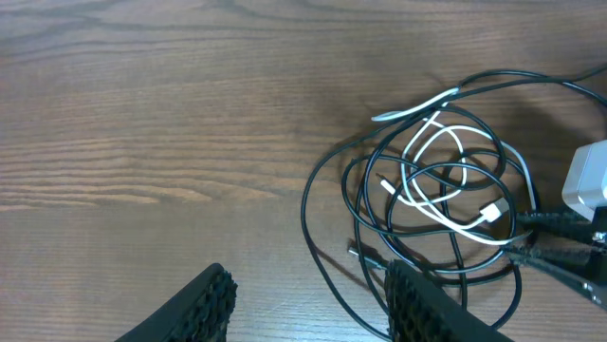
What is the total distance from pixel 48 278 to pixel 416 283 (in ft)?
1.346

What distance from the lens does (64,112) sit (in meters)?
0.374

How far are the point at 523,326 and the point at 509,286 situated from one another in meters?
0.034

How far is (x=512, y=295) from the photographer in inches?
10.98

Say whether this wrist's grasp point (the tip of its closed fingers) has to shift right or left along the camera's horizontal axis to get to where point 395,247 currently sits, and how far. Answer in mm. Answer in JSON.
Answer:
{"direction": "right", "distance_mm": 87}

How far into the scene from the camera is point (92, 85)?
0.378m

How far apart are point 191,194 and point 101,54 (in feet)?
0.737

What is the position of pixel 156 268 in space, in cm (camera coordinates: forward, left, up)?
(32.1, 15.7, -10.1)

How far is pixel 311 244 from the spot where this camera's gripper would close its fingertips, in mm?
217

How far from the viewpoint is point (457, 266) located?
0.950 ft

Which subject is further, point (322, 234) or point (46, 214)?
point (46, 214)

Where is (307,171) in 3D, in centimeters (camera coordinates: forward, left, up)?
(32.5, -0.2, 0.0)

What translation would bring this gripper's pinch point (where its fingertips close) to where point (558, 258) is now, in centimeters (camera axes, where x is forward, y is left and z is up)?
(12.0, -17.9, -2.8)

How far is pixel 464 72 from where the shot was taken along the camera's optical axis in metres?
0.329

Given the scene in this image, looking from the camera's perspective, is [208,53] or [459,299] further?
[208,53]

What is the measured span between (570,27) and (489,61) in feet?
0.303

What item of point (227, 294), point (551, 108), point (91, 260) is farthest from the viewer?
point (91, 260)

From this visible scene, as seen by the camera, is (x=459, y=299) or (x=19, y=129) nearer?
(x=459, y=299)

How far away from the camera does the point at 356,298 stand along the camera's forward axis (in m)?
0.293

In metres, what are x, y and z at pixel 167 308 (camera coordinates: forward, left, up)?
(0.065, 0.029, -0.029)

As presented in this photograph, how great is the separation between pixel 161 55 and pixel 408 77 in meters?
0.294

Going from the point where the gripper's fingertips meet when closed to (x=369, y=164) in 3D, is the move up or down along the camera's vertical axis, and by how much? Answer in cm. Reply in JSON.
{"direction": "up", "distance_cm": 4.1}

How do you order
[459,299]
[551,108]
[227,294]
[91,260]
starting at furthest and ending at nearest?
[91,260] → [551,108] → [459,299] → [227,294]

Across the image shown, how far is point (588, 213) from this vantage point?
0.166 m

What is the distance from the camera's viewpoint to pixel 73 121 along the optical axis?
37.0cm

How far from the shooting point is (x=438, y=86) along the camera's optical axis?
329 millimetres

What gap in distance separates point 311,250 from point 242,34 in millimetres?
264
